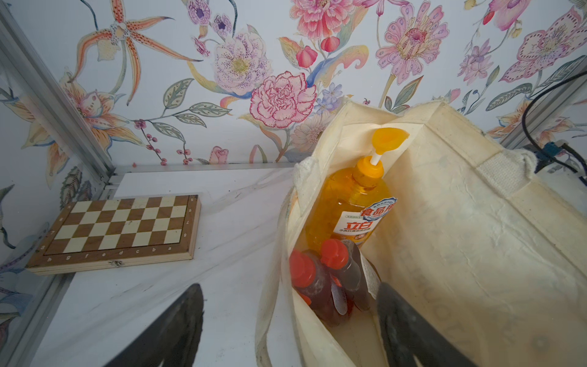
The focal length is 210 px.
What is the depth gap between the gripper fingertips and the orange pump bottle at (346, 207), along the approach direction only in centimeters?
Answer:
Measured along the approach axis, the fingertips are short of the orange pump bottle at (346, 207) by 16.0 cm.
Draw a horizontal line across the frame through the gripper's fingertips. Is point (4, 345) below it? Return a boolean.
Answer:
True.
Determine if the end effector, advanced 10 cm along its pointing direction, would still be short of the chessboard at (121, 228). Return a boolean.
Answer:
True
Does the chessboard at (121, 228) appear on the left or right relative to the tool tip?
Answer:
Relative to the end effector, the chessboard at (121, 228) falls on the left.
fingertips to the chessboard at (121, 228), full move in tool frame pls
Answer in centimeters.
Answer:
The TCP reaches the chessboard at (121, 228) after a tool-frame translation of 30.9 cm to the left, 15.7 cm down and 23.4 cm forward.
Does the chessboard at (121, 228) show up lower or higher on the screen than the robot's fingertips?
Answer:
The chessboard at (121, 228) is higher in the picture.
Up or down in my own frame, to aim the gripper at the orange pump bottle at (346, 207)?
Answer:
In the tool frame, pointing straight at the orange pump bottle at (346, 207) requires the gripper to move down.
